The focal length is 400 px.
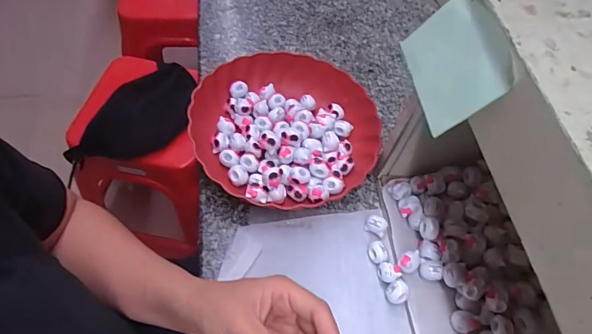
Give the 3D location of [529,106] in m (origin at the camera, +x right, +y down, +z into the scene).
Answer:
(0.145, -0.037, 0.247)

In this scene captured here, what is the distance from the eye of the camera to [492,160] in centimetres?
26.8

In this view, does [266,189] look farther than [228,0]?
No

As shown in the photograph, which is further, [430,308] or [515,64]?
[430,308]

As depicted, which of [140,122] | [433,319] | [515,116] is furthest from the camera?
[140,122]

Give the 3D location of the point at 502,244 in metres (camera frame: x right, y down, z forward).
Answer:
(0.225, 0.084, 0.433)

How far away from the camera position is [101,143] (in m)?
0.816

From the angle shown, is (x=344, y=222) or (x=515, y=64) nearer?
(x=515, y=64)

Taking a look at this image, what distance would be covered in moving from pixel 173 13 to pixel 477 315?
1.159 m

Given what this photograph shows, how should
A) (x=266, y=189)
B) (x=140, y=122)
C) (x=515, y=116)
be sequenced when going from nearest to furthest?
(x=515, y=116)
(x=266, y=189)
(x=140, y=122)

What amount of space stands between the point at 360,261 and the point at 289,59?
0.298 m

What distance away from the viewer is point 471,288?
0.405 metres

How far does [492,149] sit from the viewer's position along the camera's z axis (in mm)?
270

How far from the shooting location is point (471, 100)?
283 millimetres

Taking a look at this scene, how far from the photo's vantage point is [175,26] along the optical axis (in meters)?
1.112

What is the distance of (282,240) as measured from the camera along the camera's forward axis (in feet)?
1.518

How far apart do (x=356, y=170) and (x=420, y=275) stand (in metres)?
0.150

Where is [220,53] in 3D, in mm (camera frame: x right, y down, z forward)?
(-121, -181, 634)

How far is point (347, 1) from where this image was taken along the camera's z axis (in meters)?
0.765

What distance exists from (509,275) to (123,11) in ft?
4.131

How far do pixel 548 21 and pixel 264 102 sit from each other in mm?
353

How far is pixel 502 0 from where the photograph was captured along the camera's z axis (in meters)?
0.289

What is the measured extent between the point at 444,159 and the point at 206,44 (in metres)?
0.408
